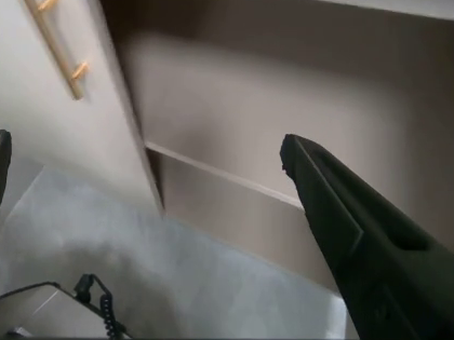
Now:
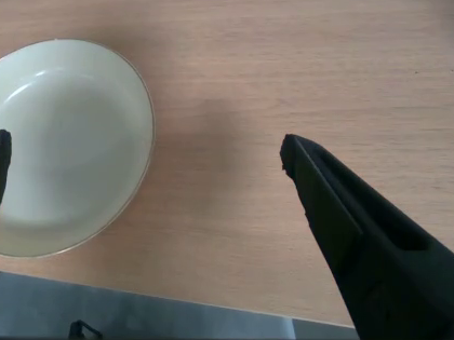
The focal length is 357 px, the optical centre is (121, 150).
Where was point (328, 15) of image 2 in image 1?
out of view
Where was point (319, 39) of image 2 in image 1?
out of view
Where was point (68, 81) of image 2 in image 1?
out of view
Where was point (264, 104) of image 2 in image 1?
out of view
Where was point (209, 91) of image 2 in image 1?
out of view
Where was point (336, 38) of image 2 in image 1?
out of view
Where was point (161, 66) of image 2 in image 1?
out of view
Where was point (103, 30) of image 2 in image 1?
out of view
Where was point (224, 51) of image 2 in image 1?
out of view
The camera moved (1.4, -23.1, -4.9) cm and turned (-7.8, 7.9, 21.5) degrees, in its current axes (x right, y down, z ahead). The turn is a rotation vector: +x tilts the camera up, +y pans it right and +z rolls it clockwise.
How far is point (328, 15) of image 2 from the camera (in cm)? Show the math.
Same point in image 1: out of view, so can't triangulate
Depth ≈ 21.9 cm
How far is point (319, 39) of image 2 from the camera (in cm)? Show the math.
Same point in image 1: out of view, so can't triangulate
Depth ≈ 21.6 cm
